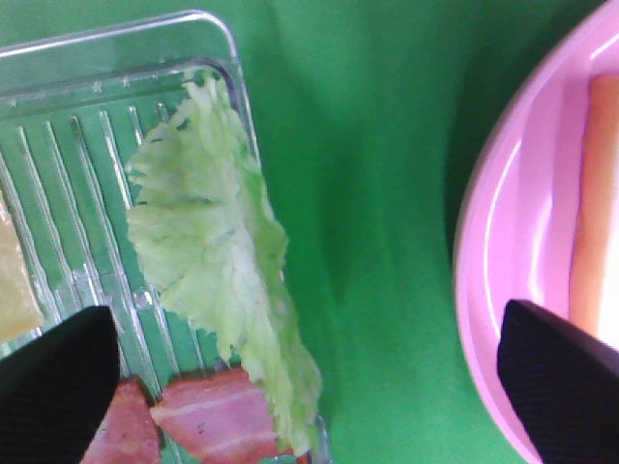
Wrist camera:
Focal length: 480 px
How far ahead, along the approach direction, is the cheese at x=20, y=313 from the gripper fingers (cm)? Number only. 6.5
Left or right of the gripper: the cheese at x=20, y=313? left
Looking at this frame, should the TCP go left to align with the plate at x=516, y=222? No
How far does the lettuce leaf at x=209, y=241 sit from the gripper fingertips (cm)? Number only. 6.6
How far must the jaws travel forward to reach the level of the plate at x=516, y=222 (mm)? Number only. 58
